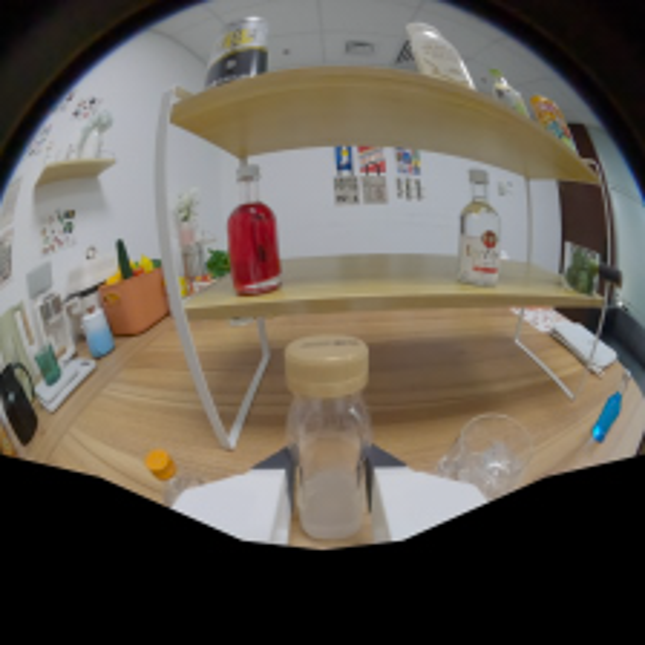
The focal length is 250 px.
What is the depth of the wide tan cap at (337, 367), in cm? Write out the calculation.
Real size ≈ 3.1 cm
Opposite edges: (286, 367), (367, 367)
Size in the image = 367 - 286 = 81 px
Depth = focal length * real size / size in the image = 250 * 3.1 / 81 = 9.6 cm
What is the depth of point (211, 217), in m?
1.67
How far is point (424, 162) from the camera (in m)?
1.60
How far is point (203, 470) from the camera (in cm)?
20.2
